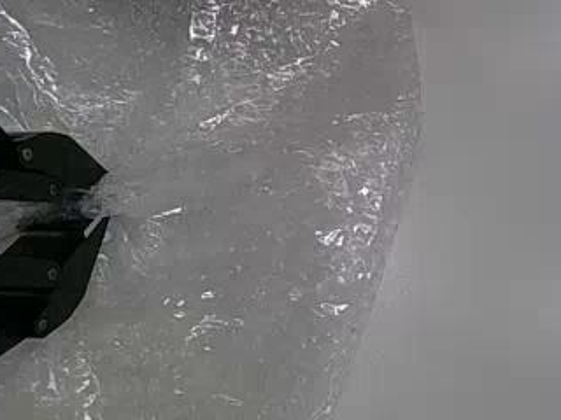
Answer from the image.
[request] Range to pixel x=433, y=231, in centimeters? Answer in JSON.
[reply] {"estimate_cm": 20.3}
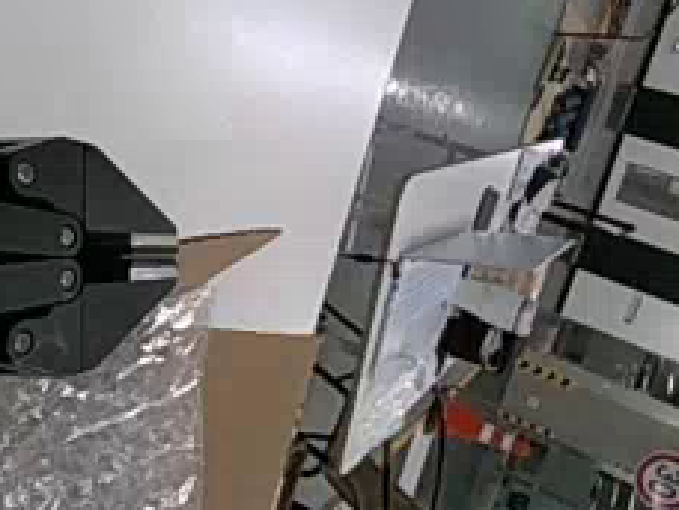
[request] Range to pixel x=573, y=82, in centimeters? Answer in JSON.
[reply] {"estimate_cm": 476.9}
